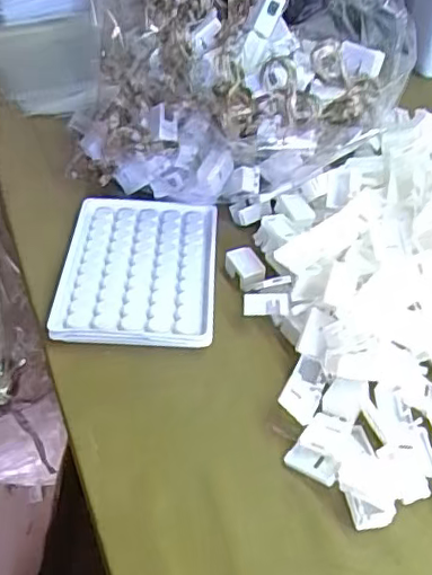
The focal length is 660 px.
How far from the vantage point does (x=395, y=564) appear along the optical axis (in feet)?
0.97

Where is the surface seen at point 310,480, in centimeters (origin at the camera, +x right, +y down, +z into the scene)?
(4.6, 9.4, 32.2)

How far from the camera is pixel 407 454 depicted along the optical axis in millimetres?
324

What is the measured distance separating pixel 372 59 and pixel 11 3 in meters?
0.42

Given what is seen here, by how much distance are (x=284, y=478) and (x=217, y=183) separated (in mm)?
201

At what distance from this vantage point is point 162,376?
0.37 m

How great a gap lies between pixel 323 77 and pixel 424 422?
225 mm

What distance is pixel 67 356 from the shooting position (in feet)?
1.23

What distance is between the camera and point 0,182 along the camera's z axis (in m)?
0.51

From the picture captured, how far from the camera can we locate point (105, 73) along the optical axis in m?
0.44

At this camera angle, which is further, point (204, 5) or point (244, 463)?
point (204, 5)

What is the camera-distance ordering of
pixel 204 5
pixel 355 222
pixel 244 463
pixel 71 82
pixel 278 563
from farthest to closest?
pixel 71 82, pixel 204 5, pixel 355 222, pixel 244 463, pixel 278 563

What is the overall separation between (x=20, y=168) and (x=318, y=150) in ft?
0.79

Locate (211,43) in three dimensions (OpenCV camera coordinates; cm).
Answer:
(-0.3, -15.8, 42.9)

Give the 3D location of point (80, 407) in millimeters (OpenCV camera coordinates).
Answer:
(-72, 64, 348)

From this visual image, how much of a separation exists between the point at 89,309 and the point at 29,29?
0.40 meters

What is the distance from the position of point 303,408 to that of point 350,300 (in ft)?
0.21

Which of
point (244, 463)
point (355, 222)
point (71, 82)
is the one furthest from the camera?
point (71, 82)

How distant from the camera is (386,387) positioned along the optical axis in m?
0.35

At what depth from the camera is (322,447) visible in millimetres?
321

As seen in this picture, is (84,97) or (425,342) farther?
(84,97)

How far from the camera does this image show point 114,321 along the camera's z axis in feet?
1.24
